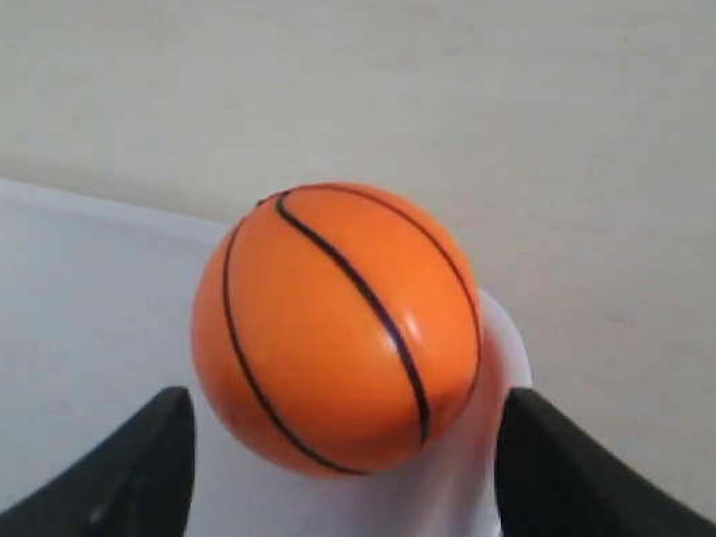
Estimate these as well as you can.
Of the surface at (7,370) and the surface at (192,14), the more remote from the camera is the surface at (192,14).
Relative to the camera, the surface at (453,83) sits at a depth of 215 mm.
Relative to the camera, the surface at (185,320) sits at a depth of 191 mm.
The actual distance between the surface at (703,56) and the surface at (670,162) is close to 40 mm.
